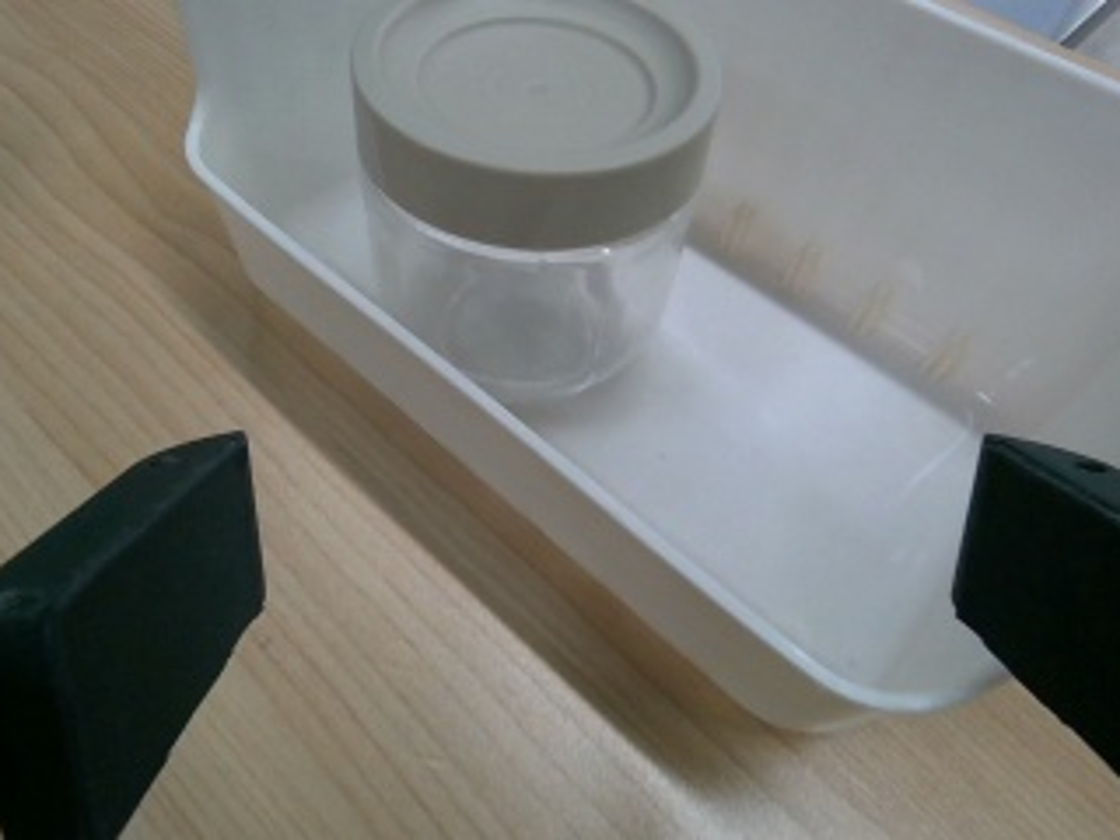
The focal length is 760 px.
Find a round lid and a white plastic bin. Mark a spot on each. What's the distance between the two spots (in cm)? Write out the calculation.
Round lid: at (537, 103), depth ≈ 16.2 cm
White plastic bin: at (985, 253), depth ≈ 20.3 cm
Difference in the image plane ≈ 12.2 cm
Depth difference = 20.3 − 16.2 = 4.1 cm
Distance = √(difference in the image plane² + depth difference²) = √(12.2² + 4.1²) = 12.9 cm
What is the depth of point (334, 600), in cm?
18.3
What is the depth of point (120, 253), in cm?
24.5
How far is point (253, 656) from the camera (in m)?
0.174
